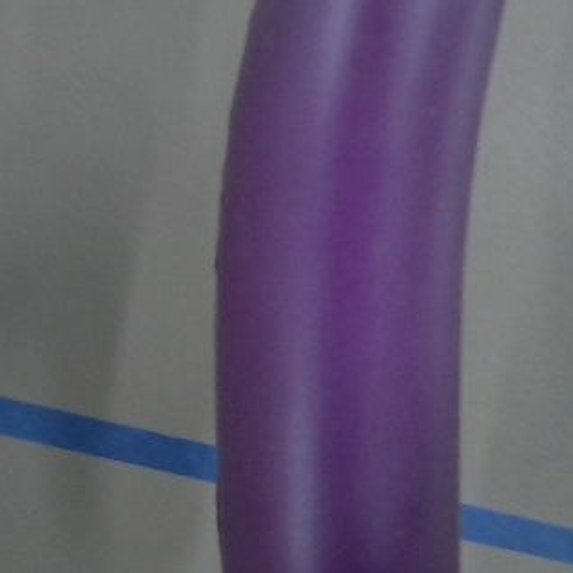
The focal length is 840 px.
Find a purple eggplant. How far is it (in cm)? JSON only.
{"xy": [354, 291], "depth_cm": 9.8}
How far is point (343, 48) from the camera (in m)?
0.097
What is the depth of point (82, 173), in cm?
23.1
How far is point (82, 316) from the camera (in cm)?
22.8
